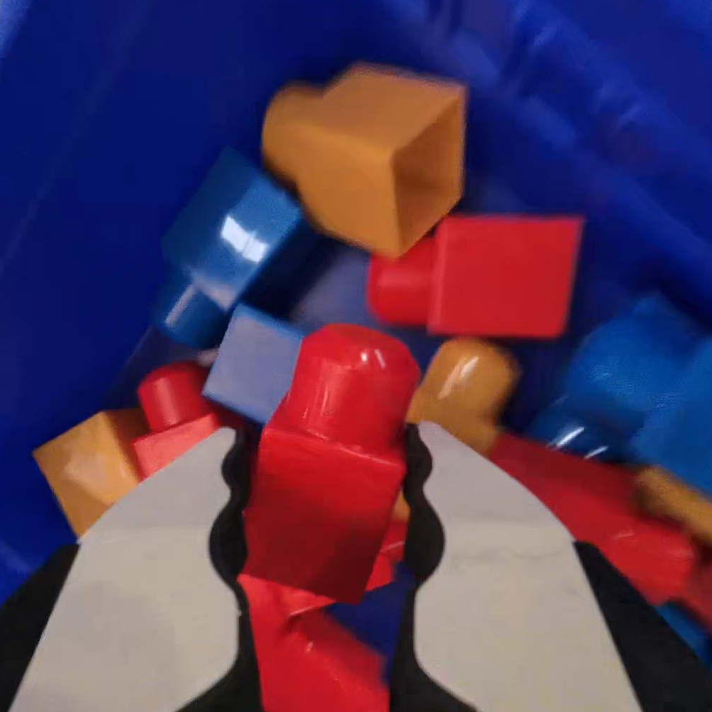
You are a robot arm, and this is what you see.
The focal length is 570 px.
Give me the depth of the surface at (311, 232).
7.8 inches

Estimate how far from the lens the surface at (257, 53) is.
6.9 inches

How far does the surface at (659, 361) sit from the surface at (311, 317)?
4.5 inches

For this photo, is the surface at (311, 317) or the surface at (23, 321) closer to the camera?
The surface at (23, 321)

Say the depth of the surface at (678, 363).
5.6 inches

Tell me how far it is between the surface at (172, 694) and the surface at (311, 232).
6.3 inches

